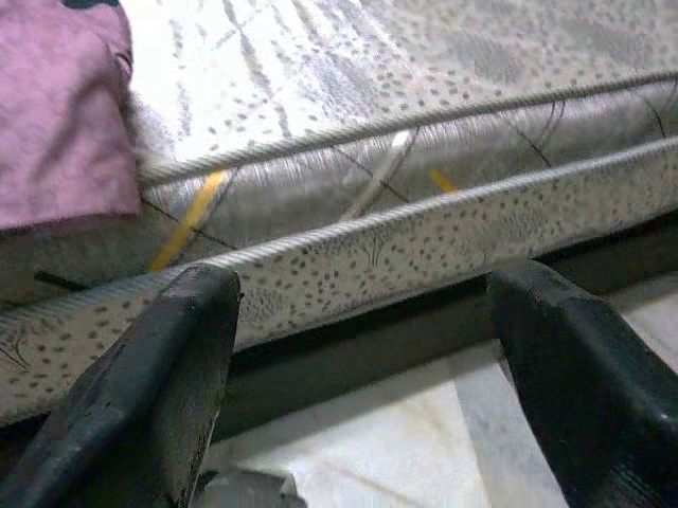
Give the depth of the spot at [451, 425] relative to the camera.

601 mm.

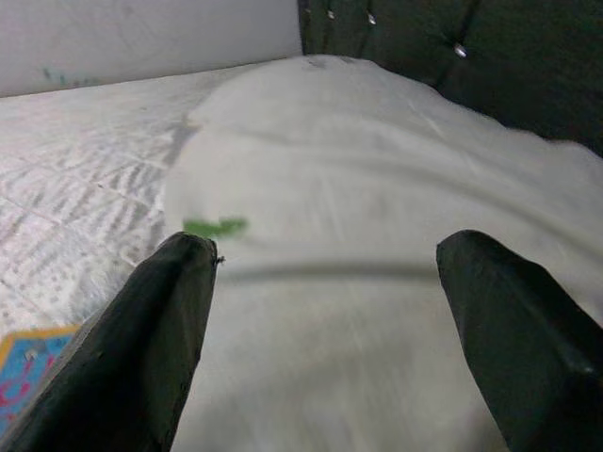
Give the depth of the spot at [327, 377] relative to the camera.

174 mm.

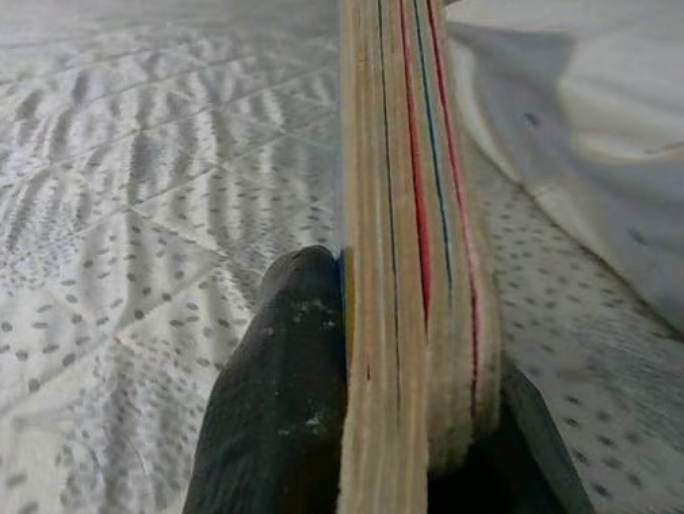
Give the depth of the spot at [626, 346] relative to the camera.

359 mm.

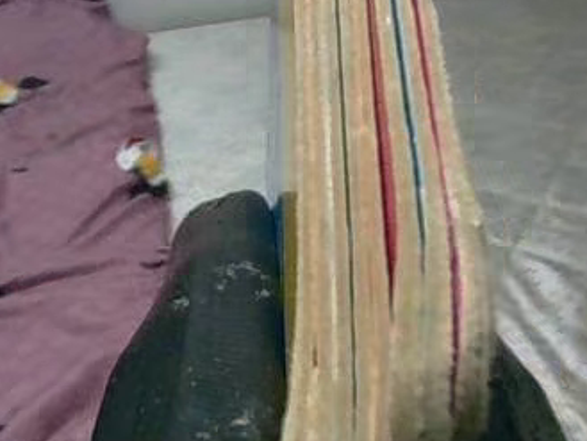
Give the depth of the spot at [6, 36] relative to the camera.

1067 mm.

